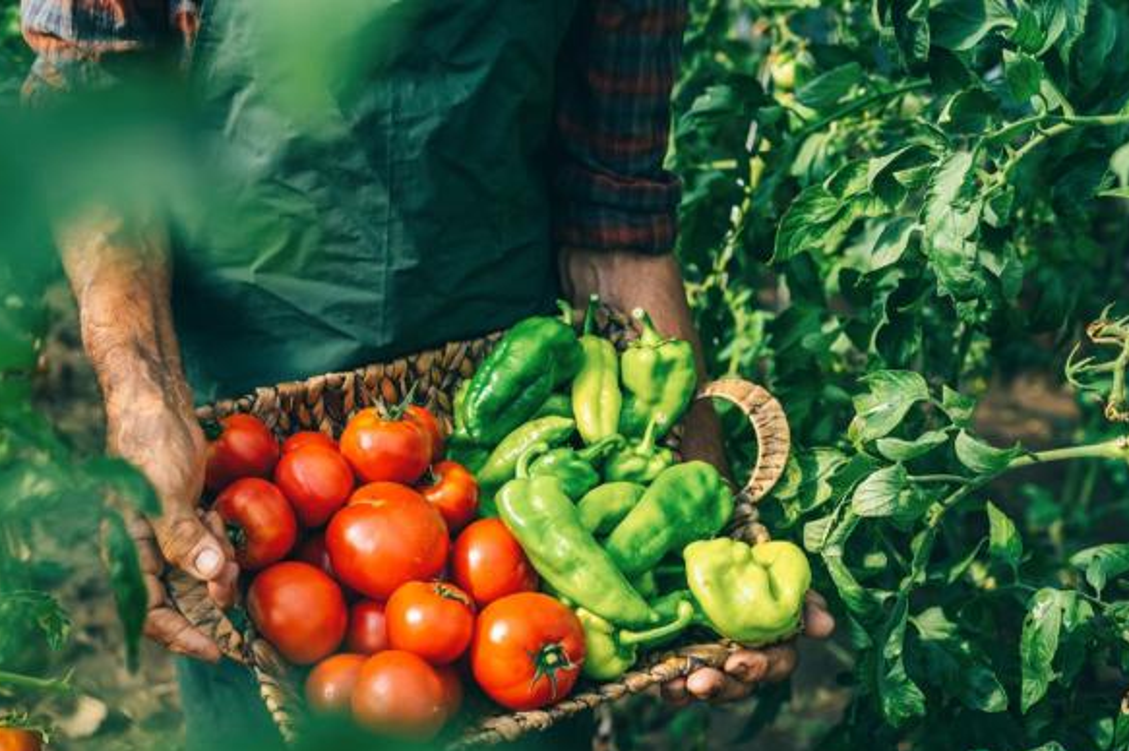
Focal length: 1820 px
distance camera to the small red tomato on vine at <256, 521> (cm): 108.0
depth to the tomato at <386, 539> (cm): 110.1
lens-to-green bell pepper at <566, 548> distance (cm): 112.9
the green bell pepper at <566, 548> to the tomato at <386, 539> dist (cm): 11.6
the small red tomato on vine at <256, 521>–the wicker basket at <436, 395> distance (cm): 22.0
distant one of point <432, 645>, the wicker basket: wicker basket
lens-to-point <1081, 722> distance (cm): 115.7
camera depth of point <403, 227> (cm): 112.7
